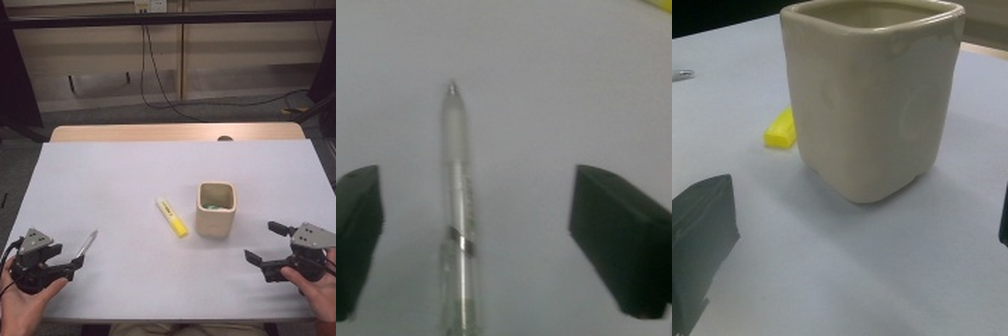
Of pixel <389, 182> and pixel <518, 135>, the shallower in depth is pixel <389, 182>.
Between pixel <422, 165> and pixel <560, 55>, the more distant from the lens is pixel <560, 55>.
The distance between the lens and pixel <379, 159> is 15.3 centimeters.
